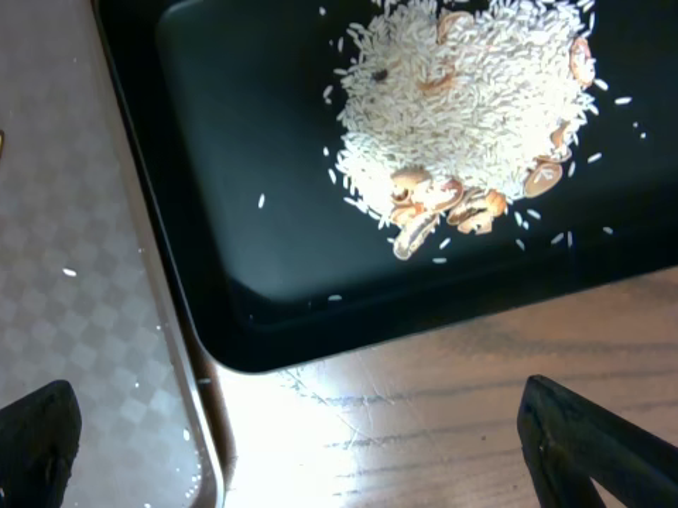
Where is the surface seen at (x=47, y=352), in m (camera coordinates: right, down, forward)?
(-0.157, 0.053, 0.231)

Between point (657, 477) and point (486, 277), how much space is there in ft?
0.562

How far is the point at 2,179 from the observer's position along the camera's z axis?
220mm

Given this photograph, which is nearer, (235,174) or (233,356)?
(233,356)

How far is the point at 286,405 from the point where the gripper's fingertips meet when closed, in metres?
0.155

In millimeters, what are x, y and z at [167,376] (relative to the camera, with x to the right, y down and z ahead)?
(-91, 65, 234)

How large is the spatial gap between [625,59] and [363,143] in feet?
0.413

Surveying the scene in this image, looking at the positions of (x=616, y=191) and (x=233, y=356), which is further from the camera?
(x=616, y=191)

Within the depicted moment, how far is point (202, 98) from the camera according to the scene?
220mm

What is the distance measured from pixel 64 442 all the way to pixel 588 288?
0.196 m

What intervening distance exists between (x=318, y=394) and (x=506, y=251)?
4.69 inches

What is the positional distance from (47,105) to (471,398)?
10.40 inches

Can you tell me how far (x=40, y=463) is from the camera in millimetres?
78

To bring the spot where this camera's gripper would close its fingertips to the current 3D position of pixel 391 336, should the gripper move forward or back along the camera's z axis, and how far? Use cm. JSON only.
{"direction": "forward", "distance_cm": 10.9}

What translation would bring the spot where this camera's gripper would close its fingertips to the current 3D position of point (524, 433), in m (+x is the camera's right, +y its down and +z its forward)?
(0.049, 0.003, 0.005)

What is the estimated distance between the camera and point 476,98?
221 millimetres

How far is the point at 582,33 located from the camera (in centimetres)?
22.3

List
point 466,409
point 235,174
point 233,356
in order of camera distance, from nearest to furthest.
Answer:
point 233,356
point 235,174
point 466,409

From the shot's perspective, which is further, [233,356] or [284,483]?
[284,483]

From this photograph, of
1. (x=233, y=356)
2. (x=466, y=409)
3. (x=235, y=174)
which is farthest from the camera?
(x=466, y=409)

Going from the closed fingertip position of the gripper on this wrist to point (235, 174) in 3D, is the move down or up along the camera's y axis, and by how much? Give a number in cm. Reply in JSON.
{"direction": "up", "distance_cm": 7.4}

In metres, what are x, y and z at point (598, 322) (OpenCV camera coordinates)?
(0.128, 0.034, 0.242)

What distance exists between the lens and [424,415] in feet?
0.803

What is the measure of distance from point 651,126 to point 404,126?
11.6 cm

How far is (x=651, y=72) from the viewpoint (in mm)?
227

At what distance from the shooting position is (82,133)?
21.9 centimetres

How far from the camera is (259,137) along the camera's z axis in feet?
0.733
